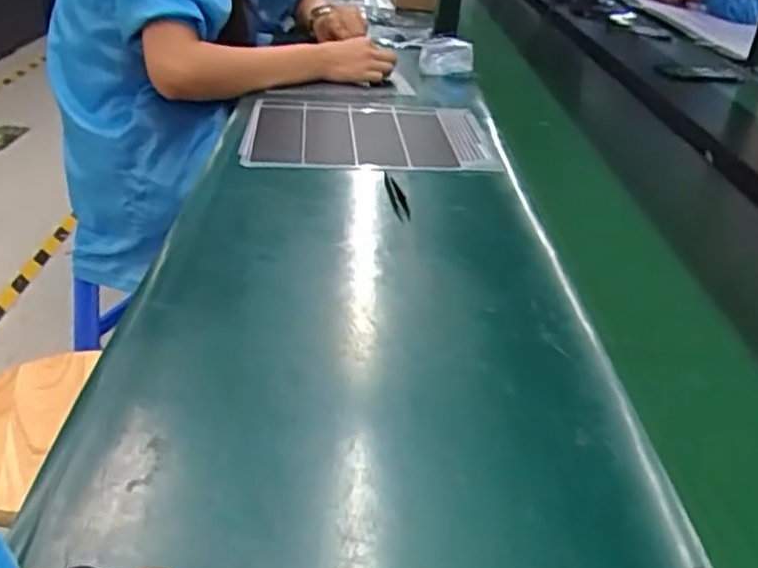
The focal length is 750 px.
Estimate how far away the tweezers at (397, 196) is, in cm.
80.2
